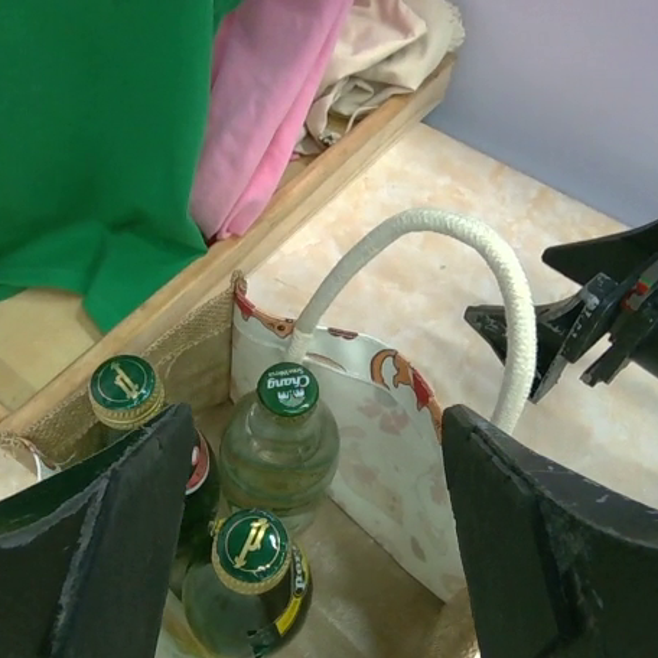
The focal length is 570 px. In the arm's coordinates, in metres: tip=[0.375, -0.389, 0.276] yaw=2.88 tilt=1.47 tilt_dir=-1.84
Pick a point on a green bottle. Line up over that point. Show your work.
Green bottle: at (126, 390)
Where the gripper would land: (303, 550)
Error right in the image ≈ -0.071 m
Error up in the image ≈ 0.039 m
Image right, in the arm's axes = (cos(yaw), sin(yaw)) = (cos(2.88), sin(2.88)) = (-0.966, 0.259)
Image up, in the arm's axes = (-sin(yaw), cos(yaw)) = (-0.259, -0.966)
Move = error right × image right + error up × image up = -0.071 × (-0.966, 0.259) + 0.039 × (-0.259, -0.966) = (0.058, -0.056) m
Target = tip + move = (0.375, -0.389) + (0.058, -0.056) = (0.433, -0.445) m
Length of the move = √(0.058² + (-0.056)²) = 0.081 m
Already lined up (within 0.02 m)? 0.081 ≥ 0.02, so no
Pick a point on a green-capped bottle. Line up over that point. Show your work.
Green-capped bottle: at (280, 443)
Where the gripper would land: (303, 550)
Error right in the image ≈ -0.012 m
Error up in the image ≈ 0.043 m
Image right, in the arm's axes = (cos(yaw), sin(yaw)) = (cos(2.88), sin(2.88)) = (-0.966, 0.259)
Image up, in the arm's axes = (-sin(yaw), cos(yaw)) = (-0.259, -0.966)
Move = error right × image right + error up × image up = -0.012 × (-0.966, 0.259) + 0.043 × (-0.259, -0.966) = (0.000, -0.045) m
Target = tip + move = (0.375, -0.389) + (0.000, -0.045) = (0.375, -0.434) m
Length of the move = √(0.000² + (-0.045)²) = 0.045 m
Already lined up (within 0.02 m)? 0.045 ≥ 0.02, so no
